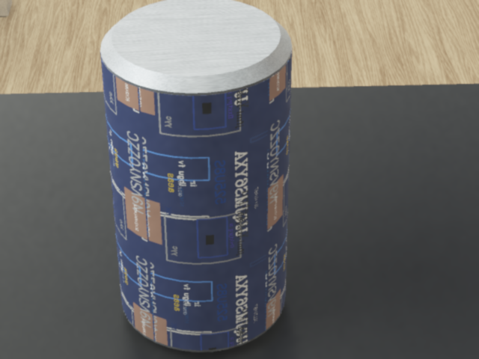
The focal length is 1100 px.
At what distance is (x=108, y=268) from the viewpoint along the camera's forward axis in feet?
1.533

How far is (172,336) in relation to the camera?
418mm

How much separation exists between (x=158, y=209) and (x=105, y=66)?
0.175 ft

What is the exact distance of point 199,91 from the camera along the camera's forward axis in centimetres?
35.5

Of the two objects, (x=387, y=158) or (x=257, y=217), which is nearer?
(x=257, y=217)

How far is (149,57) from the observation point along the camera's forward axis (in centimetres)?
36.6

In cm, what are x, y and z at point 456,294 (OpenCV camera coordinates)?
(8.9, 4.7, 45.3)

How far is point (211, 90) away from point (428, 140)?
0.218 m

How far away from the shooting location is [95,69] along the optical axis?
1.868 meters

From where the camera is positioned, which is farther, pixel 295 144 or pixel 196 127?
pixel 295 144

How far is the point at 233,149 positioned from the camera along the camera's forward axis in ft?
1.214

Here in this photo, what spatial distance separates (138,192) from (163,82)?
4.8 cm

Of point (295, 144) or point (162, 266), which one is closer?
point (162, 266)

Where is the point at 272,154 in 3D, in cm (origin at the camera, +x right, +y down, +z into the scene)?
(1.1, -0.9, 38.3)

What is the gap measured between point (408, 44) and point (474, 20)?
161 millimetres

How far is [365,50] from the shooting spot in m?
1.922

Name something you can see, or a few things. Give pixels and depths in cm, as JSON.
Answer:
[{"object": "can", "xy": [199, 169], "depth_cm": 37.2}]

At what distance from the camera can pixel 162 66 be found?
36.1 cm
